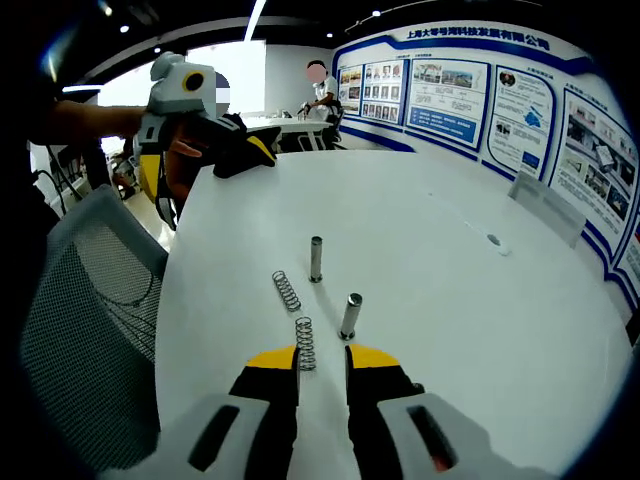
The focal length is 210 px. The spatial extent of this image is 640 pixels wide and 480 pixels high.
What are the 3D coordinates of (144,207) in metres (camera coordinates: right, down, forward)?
(-2.440, -0.547, 2.068)

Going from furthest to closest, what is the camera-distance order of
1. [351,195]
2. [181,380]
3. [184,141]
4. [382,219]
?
1. [351,195]
2. [382,219]
3. [184,141]
4. [181,380]

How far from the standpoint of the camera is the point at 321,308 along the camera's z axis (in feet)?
0.716

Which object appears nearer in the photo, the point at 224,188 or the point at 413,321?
the point at 413,321

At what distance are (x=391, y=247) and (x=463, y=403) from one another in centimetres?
23.8

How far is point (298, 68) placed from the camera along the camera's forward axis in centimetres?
322.4

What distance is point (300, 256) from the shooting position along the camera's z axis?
11.19 inches

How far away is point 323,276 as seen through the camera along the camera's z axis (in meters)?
0.256

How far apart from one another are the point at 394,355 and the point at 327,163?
2.001ft

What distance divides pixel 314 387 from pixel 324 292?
0.110 meters

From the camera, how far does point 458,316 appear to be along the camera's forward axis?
0.679ft

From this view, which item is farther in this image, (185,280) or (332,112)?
(332,112)

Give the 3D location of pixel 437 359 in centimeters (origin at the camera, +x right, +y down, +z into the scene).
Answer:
(11.3, 11.1, 16.7)

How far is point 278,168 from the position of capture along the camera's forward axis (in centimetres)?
59.6

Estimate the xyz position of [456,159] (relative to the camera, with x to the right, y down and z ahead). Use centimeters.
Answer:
(148.5, -98.7, 187.4)

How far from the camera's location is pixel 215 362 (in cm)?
15.7

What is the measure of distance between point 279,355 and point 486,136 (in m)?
2.406

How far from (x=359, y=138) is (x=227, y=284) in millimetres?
3916

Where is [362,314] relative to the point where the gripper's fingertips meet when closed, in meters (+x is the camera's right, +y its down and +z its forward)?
(0.037, 0.009, 0.089)

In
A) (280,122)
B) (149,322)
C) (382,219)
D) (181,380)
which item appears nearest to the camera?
(181,380)

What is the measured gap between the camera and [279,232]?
1.073 feet

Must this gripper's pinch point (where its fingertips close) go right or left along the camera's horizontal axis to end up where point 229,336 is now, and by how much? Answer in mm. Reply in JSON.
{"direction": "left", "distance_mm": 97}

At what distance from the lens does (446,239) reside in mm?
337

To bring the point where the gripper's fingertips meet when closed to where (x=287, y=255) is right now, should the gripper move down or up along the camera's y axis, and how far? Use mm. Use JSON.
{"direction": "up", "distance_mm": 51}

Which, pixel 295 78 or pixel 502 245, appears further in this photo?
pixel 295 78

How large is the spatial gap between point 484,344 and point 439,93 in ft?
8.889

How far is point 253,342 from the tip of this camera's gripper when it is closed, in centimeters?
9.4
